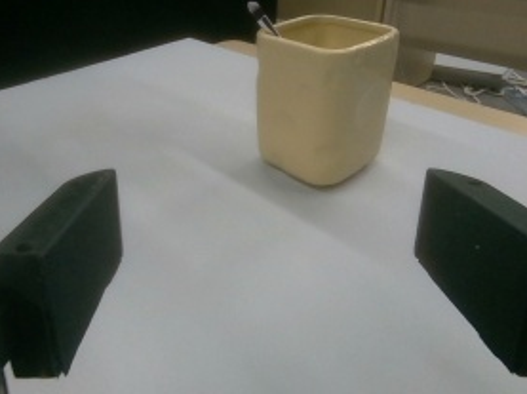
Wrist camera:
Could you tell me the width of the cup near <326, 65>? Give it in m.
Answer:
roughly 0.097m
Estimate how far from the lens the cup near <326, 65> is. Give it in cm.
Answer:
roughly 26.7cm
